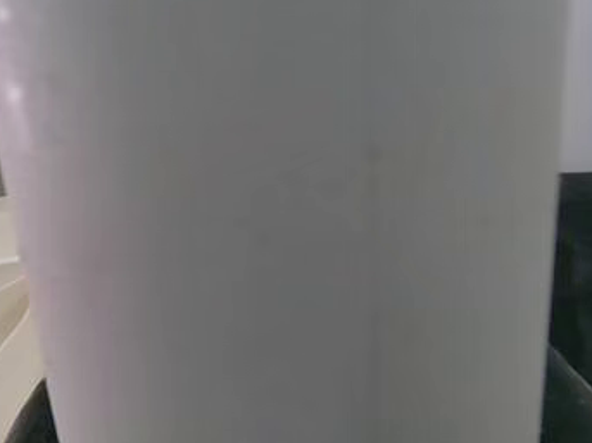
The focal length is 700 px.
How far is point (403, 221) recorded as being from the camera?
0.055 m

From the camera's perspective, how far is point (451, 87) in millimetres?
54

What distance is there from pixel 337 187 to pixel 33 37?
25mm

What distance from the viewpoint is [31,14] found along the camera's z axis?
51mm

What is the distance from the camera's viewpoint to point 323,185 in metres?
0.052

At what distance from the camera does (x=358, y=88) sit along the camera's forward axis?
0.167 feet

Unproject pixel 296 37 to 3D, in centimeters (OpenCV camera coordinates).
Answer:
(0.0, -1.3, 4.9)

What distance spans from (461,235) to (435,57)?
1.4 centimetres

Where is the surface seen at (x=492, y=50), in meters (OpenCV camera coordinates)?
(0.014, -0.013, 0.055)

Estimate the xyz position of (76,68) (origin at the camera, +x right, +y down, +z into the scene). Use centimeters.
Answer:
(-1.6, -1.1, 5.1)

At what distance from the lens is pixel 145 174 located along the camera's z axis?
52 millimetres

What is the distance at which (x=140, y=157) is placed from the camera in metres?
0.051

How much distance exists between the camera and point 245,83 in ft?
0.163

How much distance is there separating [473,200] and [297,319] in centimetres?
1.7

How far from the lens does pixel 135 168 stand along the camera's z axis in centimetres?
5.2
